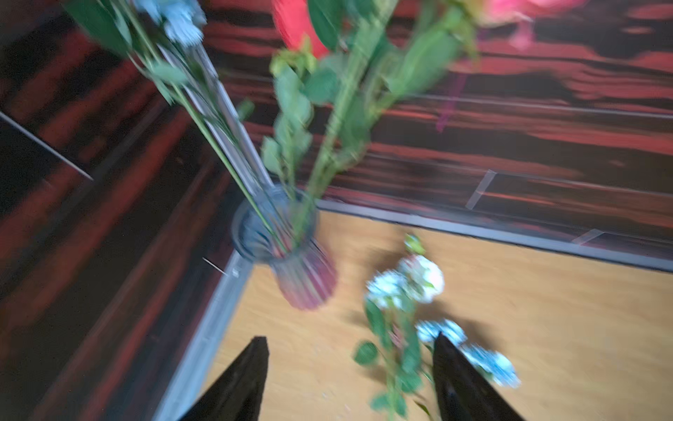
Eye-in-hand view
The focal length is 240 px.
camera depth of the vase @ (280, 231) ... 0.29 m.
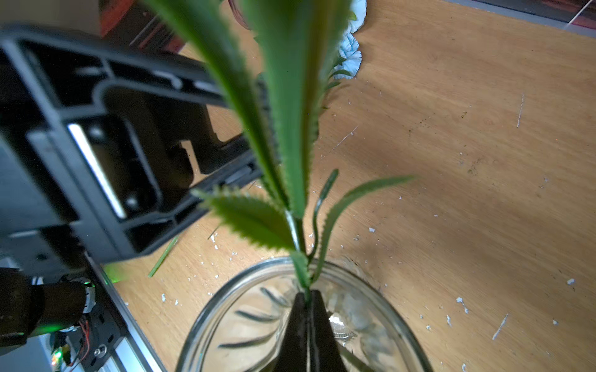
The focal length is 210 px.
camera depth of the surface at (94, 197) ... 0.07 m.
